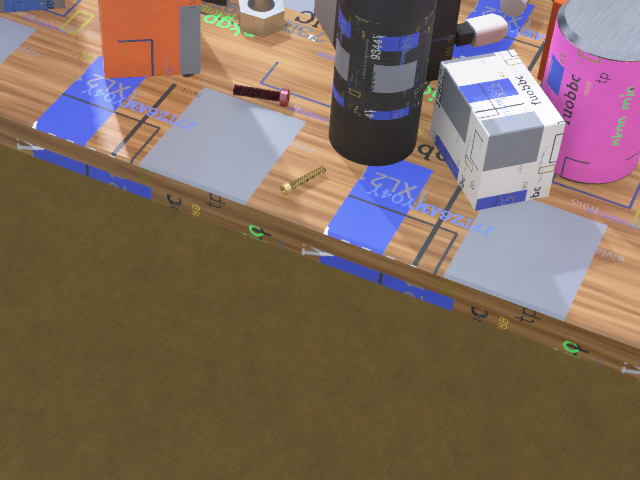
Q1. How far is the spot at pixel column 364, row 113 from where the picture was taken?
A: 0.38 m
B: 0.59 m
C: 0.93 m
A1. C

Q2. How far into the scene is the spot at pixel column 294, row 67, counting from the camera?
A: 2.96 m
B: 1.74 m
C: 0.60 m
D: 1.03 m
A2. D

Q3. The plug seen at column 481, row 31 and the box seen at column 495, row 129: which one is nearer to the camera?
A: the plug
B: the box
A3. B

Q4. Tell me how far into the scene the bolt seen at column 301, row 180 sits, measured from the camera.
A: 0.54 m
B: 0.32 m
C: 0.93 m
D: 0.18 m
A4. C

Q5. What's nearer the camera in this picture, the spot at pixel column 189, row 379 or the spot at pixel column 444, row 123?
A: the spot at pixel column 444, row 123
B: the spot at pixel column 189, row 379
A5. A

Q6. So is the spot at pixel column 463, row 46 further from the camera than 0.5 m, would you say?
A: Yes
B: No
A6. A

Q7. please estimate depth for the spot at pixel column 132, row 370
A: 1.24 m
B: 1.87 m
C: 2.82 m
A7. B

